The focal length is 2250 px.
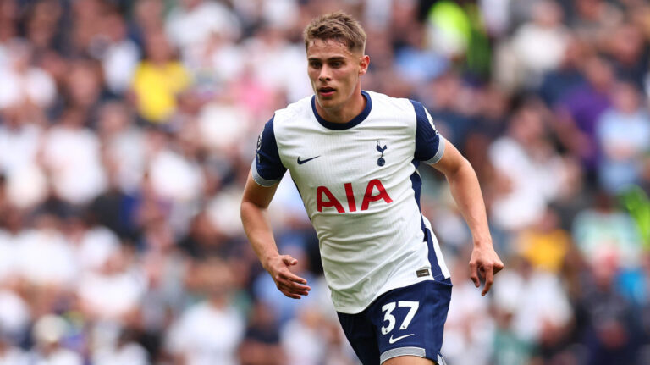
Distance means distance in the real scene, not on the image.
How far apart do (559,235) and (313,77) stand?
14881 mm

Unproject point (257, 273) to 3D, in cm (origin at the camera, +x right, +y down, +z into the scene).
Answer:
(-80, 107, 2653)

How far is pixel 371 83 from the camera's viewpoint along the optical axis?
29.6m

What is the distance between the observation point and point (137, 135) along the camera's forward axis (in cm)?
2945

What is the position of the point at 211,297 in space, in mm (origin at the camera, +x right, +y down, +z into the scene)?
(-1312, 1326, 25875)

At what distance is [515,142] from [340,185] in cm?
1641

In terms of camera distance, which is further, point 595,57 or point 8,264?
point 595,57

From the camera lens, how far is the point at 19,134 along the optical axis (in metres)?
29.7

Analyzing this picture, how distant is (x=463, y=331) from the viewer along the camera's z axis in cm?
2553

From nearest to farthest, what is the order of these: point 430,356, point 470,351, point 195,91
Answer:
1. point 430,356
2. point 470,351
3. point 195,91

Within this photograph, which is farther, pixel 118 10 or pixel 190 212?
pixel 118 10

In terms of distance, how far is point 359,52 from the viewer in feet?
44.1

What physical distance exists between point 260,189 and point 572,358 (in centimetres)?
1219

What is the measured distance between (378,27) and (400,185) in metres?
19.3

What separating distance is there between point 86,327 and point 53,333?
51 centimetres

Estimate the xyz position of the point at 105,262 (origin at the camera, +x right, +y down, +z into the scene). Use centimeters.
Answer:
(-261, 94, 2666)

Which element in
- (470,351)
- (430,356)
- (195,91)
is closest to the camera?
(430,356)

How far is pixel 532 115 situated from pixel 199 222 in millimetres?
5432

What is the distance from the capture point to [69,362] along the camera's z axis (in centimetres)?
2481

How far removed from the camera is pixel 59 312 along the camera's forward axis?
84.5 ft

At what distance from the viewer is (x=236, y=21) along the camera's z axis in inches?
1305

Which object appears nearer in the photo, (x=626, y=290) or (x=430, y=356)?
(x=430, y=356)

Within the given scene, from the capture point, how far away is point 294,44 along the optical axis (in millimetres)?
31875
